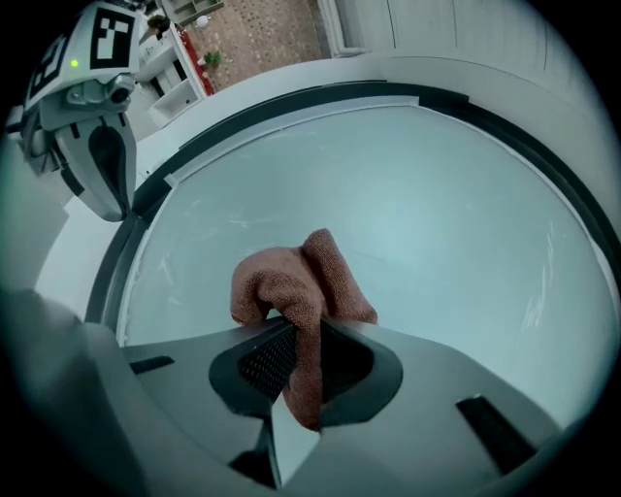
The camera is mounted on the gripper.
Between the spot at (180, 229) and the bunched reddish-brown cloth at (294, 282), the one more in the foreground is the bunched reddish-brown cloth at (294, 282).
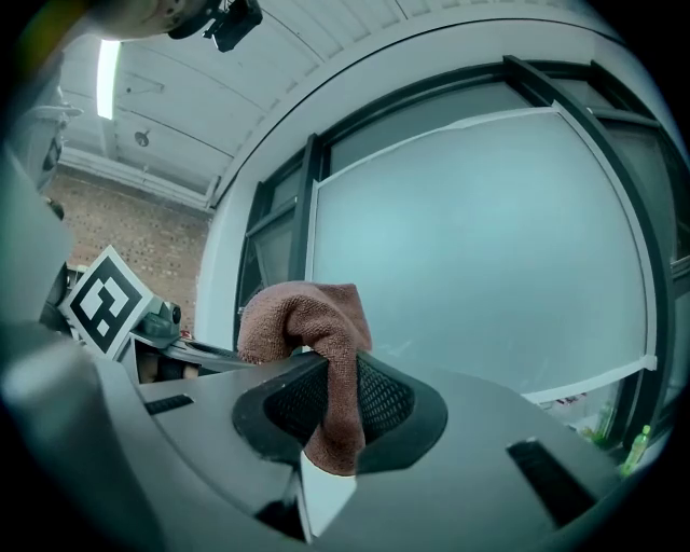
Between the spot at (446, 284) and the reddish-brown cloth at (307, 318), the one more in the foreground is the reddish-brown cloth at (307, 318).
